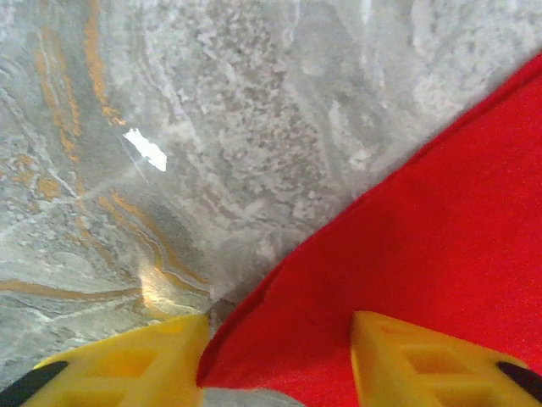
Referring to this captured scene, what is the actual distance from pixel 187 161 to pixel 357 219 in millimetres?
42

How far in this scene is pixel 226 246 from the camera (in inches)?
3.22

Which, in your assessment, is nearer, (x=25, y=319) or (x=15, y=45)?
(x=15, y=45)

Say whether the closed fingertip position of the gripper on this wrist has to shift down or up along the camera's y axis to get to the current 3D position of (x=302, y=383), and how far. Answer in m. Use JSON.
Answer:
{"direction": "down", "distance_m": 0.018}

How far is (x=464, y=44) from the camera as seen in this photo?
0.216 feet

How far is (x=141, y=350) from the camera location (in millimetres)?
71

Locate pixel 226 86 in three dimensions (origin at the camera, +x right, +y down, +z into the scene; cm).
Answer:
(-1.0, -2.4, 6.8)

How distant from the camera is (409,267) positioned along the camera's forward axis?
3.33 inches

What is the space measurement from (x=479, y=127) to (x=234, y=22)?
56 millimetres

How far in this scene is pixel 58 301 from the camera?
8.7cm

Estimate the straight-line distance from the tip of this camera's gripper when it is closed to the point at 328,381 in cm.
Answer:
2.2

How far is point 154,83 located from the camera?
6.7 centimetres

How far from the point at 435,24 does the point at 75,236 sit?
0.09m

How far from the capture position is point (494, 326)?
94 millimetres

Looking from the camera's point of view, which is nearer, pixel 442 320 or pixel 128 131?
pixel 128 131

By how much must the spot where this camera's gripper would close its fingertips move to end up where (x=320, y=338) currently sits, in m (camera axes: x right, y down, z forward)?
(0.011, 0.001, -0.003)

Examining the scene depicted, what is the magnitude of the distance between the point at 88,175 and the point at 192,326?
1.66 inches

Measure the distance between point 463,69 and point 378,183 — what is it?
0.094ft

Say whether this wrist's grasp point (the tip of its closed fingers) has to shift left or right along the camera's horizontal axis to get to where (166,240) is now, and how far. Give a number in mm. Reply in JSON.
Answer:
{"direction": "left", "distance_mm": 28}

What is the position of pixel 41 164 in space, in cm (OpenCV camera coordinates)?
(-5.2, -0.9, 7.3)

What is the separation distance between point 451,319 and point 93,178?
100 millimetres

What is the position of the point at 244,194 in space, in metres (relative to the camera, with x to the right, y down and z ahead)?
(-0.007, -0.002, 0.077)

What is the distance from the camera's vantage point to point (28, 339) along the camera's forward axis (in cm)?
9.1

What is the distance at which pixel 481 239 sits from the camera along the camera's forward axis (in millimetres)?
82

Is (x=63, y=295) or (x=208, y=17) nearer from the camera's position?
(x=208, y=17)
